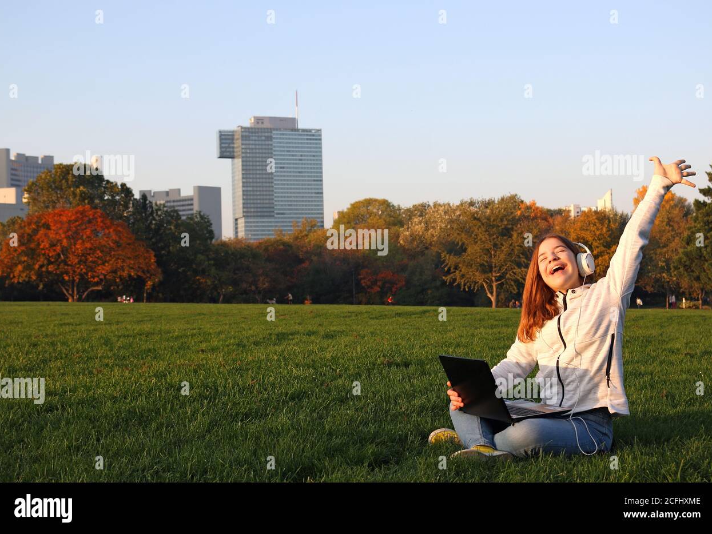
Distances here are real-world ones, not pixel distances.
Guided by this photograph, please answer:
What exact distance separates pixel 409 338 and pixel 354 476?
274 inches

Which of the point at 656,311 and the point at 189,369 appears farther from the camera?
the point at 656,311

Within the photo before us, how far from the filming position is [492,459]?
13.0 ft

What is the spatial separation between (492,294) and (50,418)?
42083 mm

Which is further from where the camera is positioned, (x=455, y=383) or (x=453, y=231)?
(x=453, y=231)

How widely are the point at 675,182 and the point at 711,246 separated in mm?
35965

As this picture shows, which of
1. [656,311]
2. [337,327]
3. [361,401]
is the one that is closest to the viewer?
[361,401]

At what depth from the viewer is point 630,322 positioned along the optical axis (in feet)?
47.8

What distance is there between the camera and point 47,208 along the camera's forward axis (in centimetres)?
4480

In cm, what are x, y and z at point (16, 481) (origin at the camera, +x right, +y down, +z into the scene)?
(-196, 124, 367)

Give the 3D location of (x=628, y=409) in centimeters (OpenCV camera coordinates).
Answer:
(174, 91, 405)

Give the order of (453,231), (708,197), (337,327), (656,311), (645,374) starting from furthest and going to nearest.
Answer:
1. (453,231)
2. (708,197)
3. (656,311)
4. (337,327)
5. (645,374)

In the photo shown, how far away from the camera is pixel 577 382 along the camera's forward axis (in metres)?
4.16

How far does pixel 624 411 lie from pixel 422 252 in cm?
4913

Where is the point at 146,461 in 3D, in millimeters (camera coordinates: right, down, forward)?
(-1292, 1202, 3933)

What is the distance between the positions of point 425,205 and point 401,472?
68.3m

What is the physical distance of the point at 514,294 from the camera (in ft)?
155

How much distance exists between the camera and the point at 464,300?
160 ft

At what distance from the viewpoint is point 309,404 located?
218 inches

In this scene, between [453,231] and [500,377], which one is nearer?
[500,377]

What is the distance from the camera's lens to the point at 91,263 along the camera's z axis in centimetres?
3775

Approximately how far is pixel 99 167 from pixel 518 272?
31.1 metres

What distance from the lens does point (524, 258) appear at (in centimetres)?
4257
